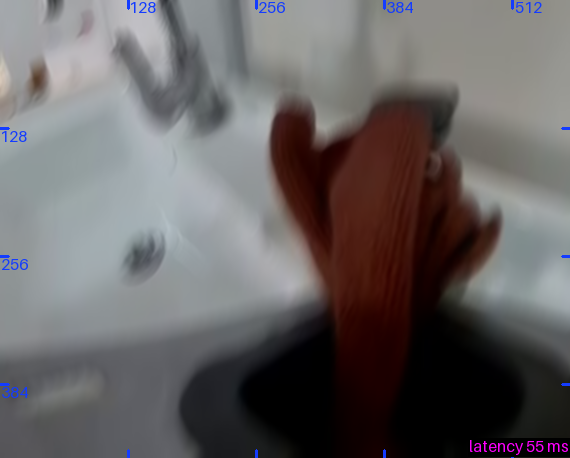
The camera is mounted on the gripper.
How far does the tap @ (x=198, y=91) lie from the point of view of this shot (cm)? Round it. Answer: 38
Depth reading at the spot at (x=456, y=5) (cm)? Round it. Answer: 23
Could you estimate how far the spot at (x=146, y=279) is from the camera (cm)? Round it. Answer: 44
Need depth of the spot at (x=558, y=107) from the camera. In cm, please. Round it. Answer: 21
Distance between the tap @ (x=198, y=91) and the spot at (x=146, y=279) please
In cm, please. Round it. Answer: 26
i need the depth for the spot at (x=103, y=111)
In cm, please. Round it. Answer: 58
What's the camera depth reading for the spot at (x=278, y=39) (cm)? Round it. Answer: 51
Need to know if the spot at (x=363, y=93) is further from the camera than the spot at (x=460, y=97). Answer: Yep
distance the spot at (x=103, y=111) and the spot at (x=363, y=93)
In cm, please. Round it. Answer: 52
